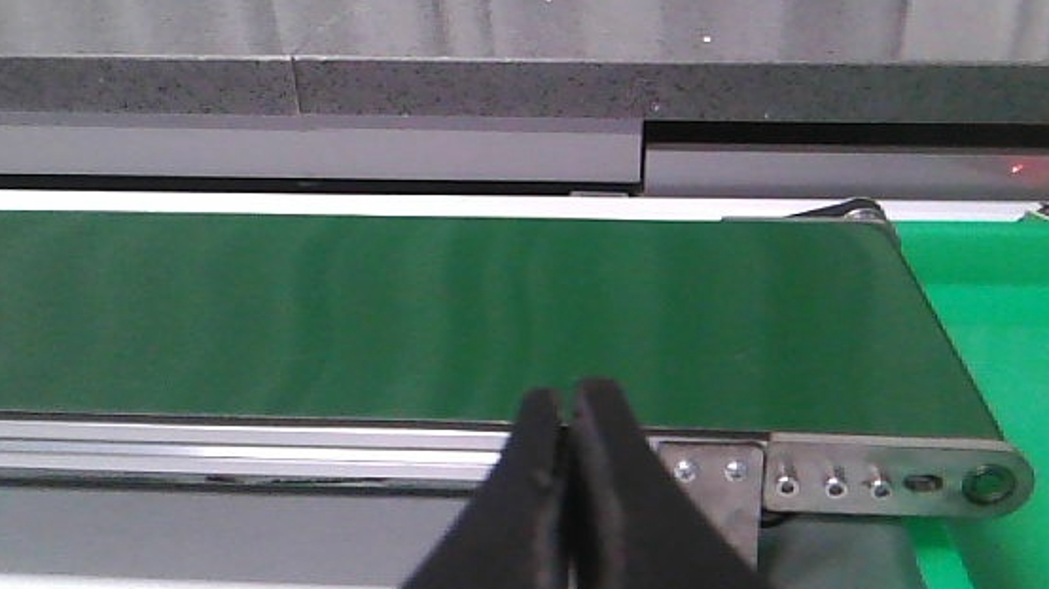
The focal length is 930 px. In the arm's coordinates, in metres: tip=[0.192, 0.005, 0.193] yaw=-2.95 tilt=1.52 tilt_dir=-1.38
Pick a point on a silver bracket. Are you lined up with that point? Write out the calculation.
Silver bracket: pixel (722, 474)
Spot straight below the gripper: below the picture
Offset right in the picture: about 0.048 m
Offset up in the picture: about 0.148 m
Picture right, in the arm's axes = (cos(yaw), sin(yaw)) = (cos(-2.95), sin(-2.95)) = (-0.982, -0.190)
Picture up, in the arm's axes = (-sin(yaw), cos(yaw)) = (0.190, -0.982)
Move = offset right * picture right + offset up * picture up = 0.048 * (-0.982, -0.190) + 0.148 * (0.190, -0.982) = (-0.019, -0.154) m
Goal = tip + move = (0.192, 0.005) + (-0.019, -0.154) = (0.173, -0.149) m
Length of the move = sqrt((-0.019)^2 + (-0.154)^2) = 0.155 m
Lined up (within 0.02 m)? 0.155 >= 0.02, so no
